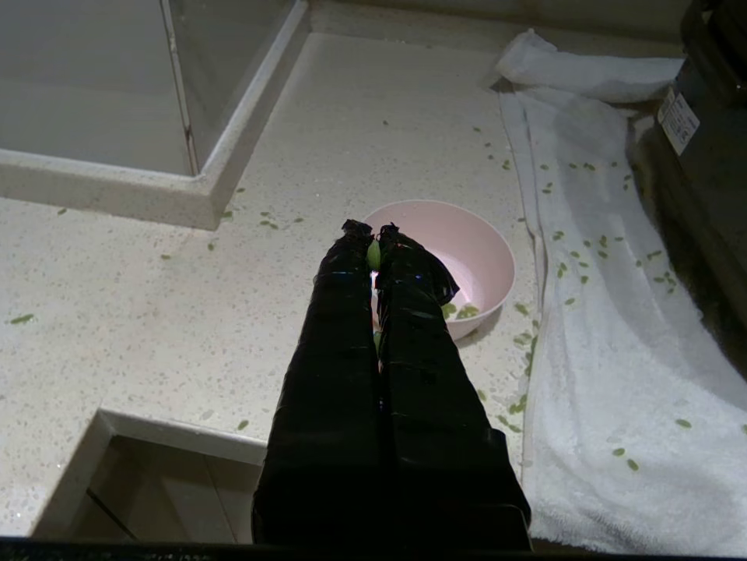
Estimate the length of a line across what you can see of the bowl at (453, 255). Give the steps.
Real span ≈ 10.4 cm
Edge pixels: (412, 200), (494, 310)
Span in pixels = √((494 - 412)² + (310 - 200)²) = 137 px
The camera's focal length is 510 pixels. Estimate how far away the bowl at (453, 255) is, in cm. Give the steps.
Depth = focal length · real span / span in pixels = 510 · 10.4 / 137 = 38.7 cm
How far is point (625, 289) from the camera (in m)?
0.40
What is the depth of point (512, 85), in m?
0.61
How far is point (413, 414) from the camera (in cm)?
8.2
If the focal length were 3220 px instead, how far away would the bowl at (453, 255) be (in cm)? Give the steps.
Depth = focal length · real span / span in pixels = 3220 · 10.4 / 137 = 244.4 cm
